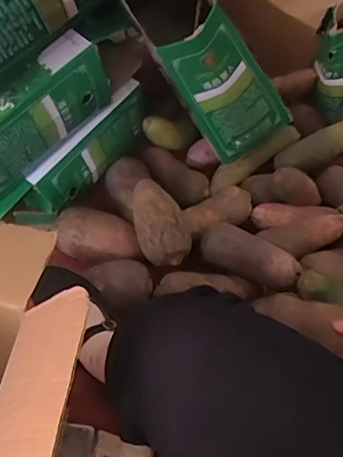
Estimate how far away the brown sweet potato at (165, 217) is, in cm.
78.5
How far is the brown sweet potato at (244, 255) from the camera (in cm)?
76.5
